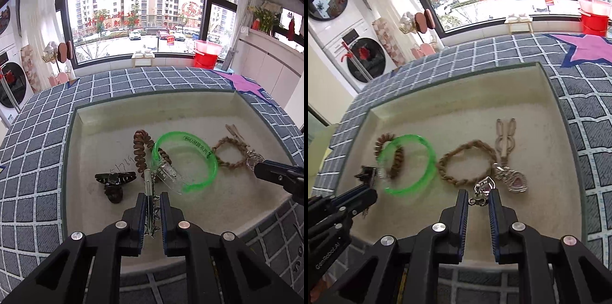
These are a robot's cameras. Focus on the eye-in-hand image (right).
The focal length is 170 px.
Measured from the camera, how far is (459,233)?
2.81 inches

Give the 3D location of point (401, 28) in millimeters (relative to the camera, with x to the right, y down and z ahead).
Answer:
(-671, -1308, 1382)

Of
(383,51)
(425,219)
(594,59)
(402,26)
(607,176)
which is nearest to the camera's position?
(607,176)

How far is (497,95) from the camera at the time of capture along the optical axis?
20.4 cm

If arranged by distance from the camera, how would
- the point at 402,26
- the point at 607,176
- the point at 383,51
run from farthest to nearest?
the point at 383,51 → the point at 402,26 → the point at 607,176

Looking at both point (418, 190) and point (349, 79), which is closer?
point (418, 190)

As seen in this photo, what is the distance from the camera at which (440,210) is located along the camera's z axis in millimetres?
156

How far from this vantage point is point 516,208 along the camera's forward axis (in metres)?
0.130

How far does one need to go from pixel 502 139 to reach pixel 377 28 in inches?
76.08

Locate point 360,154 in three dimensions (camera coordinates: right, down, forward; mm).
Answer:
(-168, 4, 251)

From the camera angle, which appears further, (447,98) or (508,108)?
(447,98)

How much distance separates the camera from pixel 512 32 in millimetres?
1351

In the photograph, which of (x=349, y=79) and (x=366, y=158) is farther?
(x=349, y=79)

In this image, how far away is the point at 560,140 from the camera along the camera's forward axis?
137mm

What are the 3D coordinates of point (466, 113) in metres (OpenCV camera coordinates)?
(0.007, -0.048, 0.209)

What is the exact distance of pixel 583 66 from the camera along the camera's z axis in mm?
182

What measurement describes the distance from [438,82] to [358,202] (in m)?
0.182

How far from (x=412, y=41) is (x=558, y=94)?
1918mm

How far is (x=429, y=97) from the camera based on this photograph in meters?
0.235

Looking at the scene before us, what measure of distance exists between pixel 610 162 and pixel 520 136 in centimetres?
9.8

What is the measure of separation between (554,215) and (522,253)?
7.5 cm

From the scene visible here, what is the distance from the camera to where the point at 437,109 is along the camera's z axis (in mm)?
234

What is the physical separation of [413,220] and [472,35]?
2.020 meters
